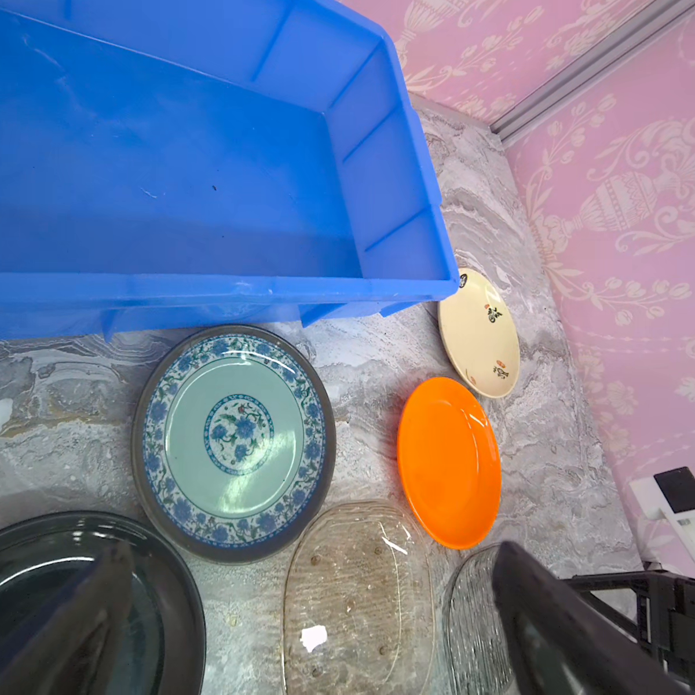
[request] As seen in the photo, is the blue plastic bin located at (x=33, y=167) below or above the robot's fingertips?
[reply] above
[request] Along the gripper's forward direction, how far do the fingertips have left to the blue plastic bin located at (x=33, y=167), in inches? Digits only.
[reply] 8.1
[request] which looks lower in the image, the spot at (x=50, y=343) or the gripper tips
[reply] the gripper tips
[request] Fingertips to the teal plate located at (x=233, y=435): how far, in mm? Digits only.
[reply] 194
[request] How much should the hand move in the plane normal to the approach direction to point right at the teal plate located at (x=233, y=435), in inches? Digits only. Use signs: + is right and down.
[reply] -2.2, +3.7
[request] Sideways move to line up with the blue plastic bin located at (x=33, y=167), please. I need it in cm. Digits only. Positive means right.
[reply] -17.7
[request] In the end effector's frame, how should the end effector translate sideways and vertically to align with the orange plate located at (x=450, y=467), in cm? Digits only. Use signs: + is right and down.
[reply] +14.1, +19.9
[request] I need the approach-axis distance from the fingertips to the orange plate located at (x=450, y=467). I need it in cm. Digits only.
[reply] 23.9
